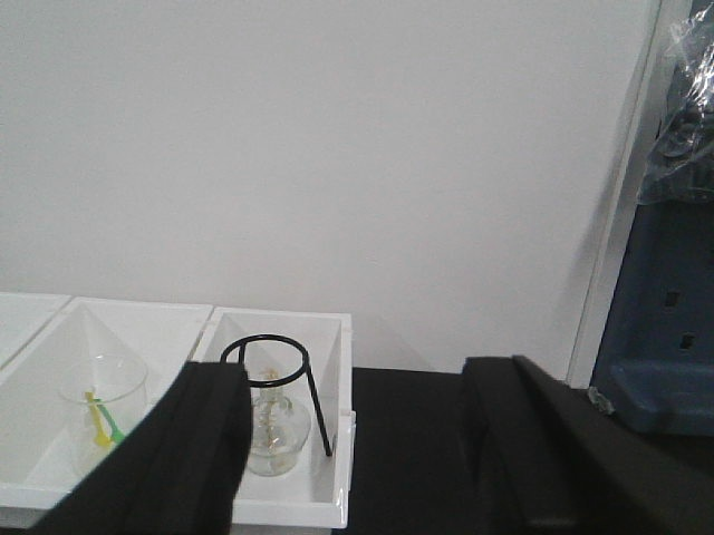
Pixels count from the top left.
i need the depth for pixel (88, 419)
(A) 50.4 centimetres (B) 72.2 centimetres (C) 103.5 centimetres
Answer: A
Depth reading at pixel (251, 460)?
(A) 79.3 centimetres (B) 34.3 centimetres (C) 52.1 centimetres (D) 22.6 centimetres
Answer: C
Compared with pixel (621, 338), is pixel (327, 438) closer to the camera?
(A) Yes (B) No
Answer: A
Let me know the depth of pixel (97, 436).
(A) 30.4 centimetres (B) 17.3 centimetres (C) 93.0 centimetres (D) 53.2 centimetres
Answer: D
